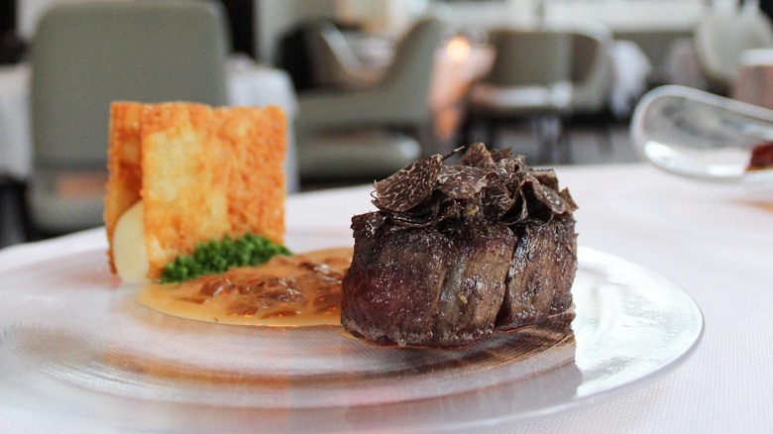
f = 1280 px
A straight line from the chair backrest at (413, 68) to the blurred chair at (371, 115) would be 0.26 m long.
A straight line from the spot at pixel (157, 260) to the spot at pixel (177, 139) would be 0.13 m long.
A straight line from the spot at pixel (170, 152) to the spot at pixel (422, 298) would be 0.38 m long.
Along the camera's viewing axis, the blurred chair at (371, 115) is 4.90 m out.
